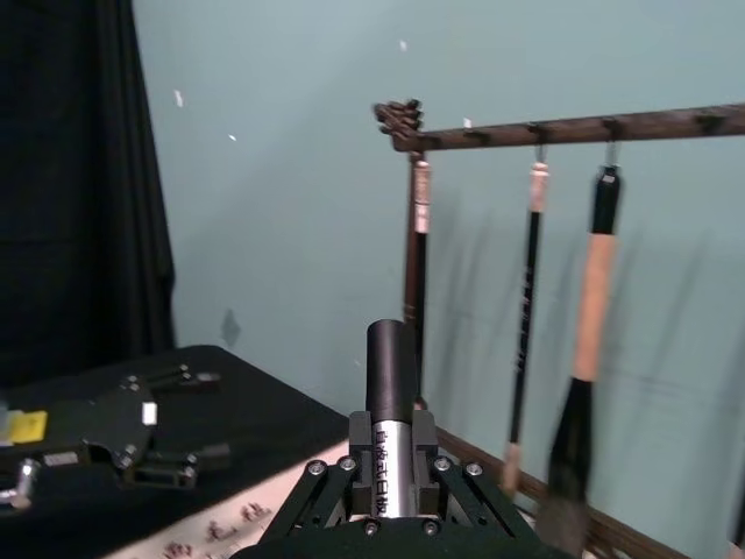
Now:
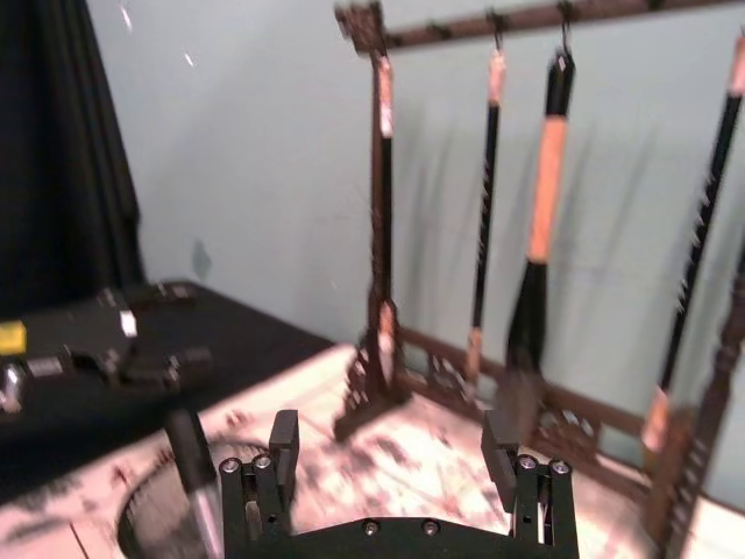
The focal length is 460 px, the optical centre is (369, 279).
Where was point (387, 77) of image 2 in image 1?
[424, 177]
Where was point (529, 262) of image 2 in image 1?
[573, 379]
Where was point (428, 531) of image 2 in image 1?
on the gripper
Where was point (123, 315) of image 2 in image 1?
[145, 405]
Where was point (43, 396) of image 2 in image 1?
[60, 472]
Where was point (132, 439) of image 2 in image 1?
[142, 530]
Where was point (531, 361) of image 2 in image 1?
[576, 489]
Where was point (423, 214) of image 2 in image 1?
[456, 302]
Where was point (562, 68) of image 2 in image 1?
[609, 184]
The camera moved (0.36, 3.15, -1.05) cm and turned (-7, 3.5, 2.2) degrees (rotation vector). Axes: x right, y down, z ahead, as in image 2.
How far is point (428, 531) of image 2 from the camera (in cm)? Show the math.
Same point in image 1: it moves with the camera, so can't triangulate
Estimated depth ≈ 10.4 cm
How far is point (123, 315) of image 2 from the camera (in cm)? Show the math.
Same point in image 1: (145, 405)
Lens distortion: small
Corrected for the turn = (145, 405) rotated by (7, -3.5, -2.2) degrees = (120, 358)
Shift in y = 358 − 315 = 43 px
Pixels from centre = 358 − 279 = 79 px
Depth = (focal length × move down − pixels from centre × move ahead) / shift = (460 × 3.15 − 79 × (-1.05)) / 43 = (1449 − (-82.95)) / 43 = 1531.95 / 43 = 35.6 cm
